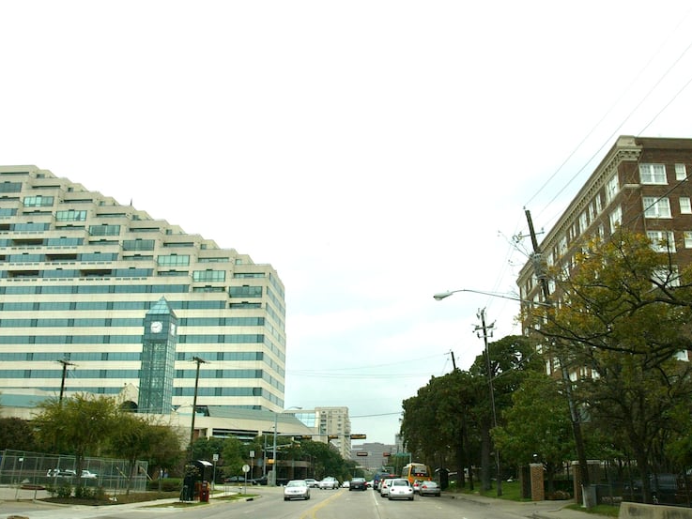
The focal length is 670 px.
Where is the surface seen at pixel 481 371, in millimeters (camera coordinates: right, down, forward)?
(12070, 9988, 60272)

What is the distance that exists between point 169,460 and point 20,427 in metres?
18.2

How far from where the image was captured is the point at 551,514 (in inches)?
1123

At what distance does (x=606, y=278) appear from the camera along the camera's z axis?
21219 millimetres

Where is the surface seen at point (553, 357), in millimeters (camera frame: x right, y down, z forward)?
(8284, 3903, 27022)

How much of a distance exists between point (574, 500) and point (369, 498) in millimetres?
13852

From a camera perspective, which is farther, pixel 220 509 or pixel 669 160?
pixel 669 160

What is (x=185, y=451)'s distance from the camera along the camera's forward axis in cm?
6915

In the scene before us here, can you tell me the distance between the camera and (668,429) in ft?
94.9

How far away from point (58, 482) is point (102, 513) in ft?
57.9

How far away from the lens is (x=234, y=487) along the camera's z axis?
247ft

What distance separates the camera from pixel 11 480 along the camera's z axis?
3780cm

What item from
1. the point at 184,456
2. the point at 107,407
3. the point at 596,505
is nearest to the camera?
the point at 596,505

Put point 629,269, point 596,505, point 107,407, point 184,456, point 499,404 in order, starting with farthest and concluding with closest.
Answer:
point 184,456
point 499,404
point 107,407
point 596,505
point 629,269

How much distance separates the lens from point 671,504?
2866 centimetres

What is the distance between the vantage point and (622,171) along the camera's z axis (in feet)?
183

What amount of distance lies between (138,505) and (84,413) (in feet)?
18.7

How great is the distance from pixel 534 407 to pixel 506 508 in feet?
20.8

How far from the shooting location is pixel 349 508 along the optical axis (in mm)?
32859

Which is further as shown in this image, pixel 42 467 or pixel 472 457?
pixel 472 457

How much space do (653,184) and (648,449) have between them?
32840 millimetres

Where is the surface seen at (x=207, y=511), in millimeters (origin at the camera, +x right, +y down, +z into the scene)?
(-6515, 11918, 31481)
